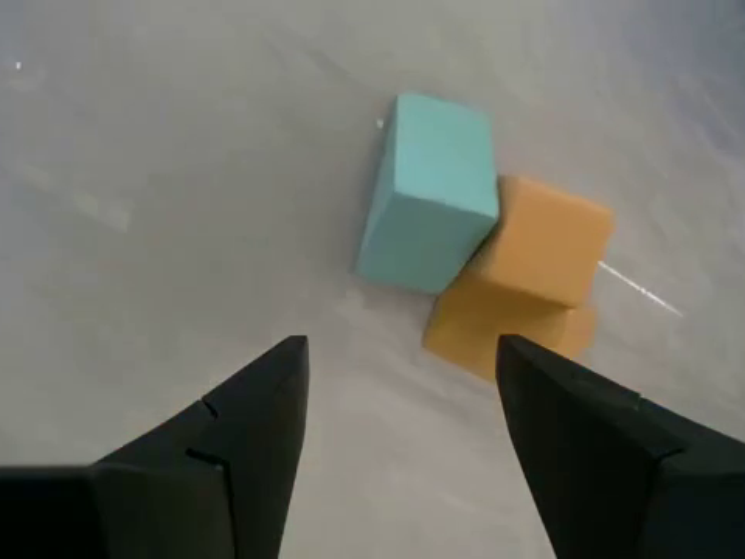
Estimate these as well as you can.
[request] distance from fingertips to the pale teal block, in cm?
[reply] 4.1 centimetres.
